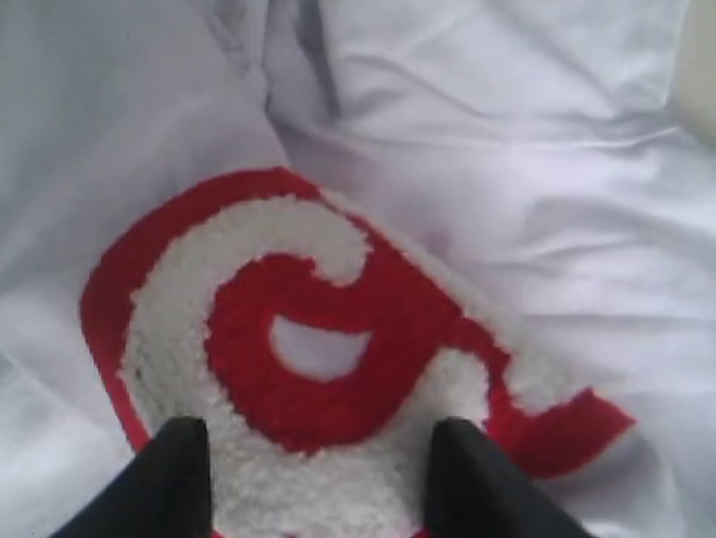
Is the cloth near column 79, row 79 right of the gripper or left of it?
A: left
B: right
A
Along the approach direction, how far is the cloth near column 79, row 79 past the fingertips?
A: 7.2 cm
B: 15.1 cm
C: 31.5 cm
D: 3.5 cm
A
Homework: in the wrist camera image, how far above or below the gripper axis is the cloth near column 79, row 79?
A: down 5.3 cm
B: up 5.3 cm
B
